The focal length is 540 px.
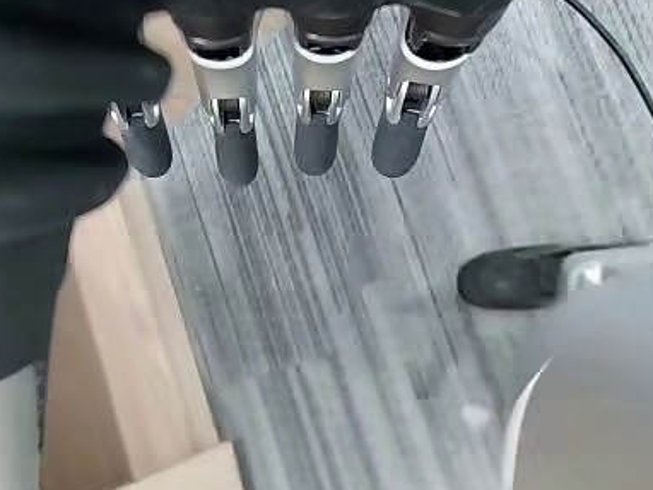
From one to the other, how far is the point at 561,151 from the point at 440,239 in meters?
0.14

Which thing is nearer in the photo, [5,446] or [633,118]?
[5,446]

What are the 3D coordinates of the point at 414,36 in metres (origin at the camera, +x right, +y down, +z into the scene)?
(0.019, -0.048, 0.136)

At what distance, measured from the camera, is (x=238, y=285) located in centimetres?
68.0

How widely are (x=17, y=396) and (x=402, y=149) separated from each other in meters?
0.16

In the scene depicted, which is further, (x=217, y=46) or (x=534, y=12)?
(x=534, y=12)

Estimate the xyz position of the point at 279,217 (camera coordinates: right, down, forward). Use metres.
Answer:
(-0.059, -0.034, 0.676)

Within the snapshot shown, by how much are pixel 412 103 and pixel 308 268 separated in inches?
19.88

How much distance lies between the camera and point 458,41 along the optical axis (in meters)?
0.13

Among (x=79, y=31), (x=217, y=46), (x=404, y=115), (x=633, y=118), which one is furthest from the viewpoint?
(x=633, y=118)

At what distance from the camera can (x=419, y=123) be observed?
0.570 feet

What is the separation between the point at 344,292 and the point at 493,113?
243mm

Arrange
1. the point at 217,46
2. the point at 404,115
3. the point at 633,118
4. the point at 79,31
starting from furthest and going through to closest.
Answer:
1. the point at 633,118
2. the point at 404,115
3. the point at 217,46
4. the point at 79,31

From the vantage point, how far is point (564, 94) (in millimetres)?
618

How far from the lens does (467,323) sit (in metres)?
0.62

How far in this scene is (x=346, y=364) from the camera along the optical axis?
0.64m

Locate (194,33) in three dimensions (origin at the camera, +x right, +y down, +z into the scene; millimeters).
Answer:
(-27, -43, 111)

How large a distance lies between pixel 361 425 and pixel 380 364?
76 mm

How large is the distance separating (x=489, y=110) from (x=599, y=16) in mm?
129

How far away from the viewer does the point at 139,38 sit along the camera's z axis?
0.169 ft

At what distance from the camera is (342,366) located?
0.64m

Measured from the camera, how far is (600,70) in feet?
2.03

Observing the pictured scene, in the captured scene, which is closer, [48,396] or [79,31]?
[79,31]
